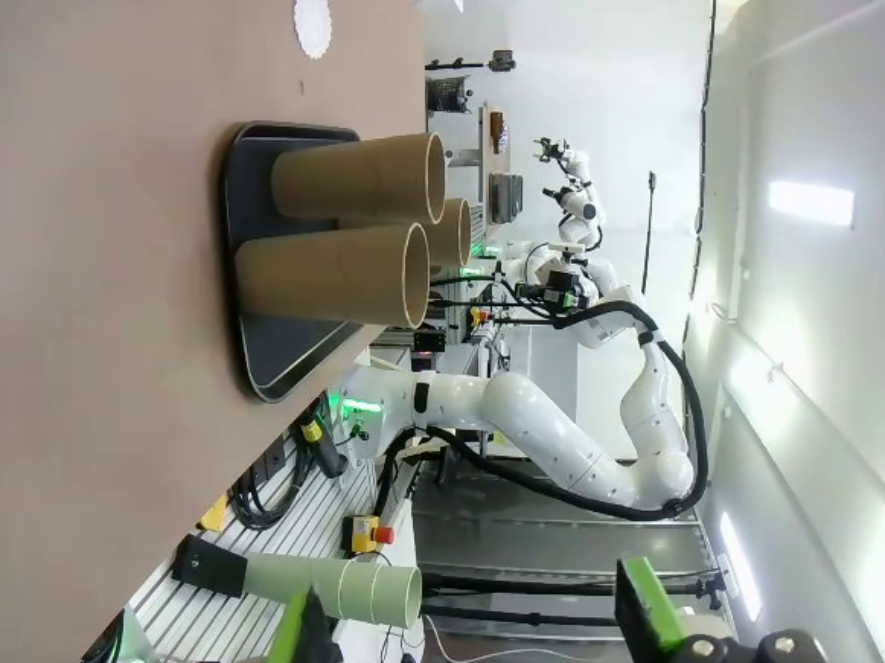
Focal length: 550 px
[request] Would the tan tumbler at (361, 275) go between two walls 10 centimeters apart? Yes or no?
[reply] Yes.
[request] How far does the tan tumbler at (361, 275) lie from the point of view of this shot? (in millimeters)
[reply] 400 millimeters.
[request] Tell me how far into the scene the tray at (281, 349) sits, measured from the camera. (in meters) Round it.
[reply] 0.54 meters.
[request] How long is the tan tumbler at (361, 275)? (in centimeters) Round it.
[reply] 16 centimeters.
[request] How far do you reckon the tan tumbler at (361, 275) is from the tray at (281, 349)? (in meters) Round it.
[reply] 0.19 meters.
